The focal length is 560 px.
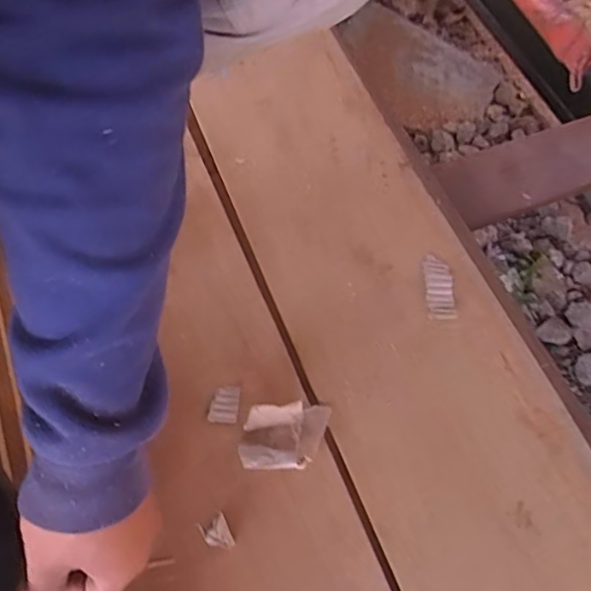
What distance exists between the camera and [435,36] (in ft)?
6.153

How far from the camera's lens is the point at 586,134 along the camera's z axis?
705mm

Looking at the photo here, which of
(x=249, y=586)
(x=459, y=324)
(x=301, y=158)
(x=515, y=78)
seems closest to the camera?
(x=249, y=586)

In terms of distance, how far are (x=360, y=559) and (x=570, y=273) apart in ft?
4.472

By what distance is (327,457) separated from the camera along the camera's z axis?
45.4 centimetres

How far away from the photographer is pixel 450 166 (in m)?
0.749

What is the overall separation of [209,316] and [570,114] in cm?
69.7

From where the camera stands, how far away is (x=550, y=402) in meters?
0.477

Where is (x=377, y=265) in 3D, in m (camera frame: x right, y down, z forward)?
(0.078, -0.029, 0.532)

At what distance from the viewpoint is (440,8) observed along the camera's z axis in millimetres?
2068

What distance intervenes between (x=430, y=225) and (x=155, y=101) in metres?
0.362

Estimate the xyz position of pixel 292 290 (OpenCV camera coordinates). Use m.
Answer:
(-0.003, -0.004, 0.520)

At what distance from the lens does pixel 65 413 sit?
28.5 centimetres

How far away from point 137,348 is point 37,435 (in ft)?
0.229

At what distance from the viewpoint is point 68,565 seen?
0.324m

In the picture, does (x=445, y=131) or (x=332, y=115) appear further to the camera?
(x=445, y=131)

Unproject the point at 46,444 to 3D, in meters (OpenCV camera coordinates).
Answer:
(-0.130, 0.078, 0.295)

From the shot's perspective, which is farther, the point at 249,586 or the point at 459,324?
the point at 459,324

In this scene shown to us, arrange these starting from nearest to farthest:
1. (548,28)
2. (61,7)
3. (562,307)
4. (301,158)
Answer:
1. (61,7)
2. (301,158)
3. (548,28)
4. (562,307)

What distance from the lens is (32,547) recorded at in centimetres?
32.3

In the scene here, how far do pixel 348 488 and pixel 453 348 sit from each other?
15.5 centimetres

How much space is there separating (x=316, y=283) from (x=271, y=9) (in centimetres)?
27.5

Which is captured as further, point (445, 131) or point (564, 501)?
point (445, 131)
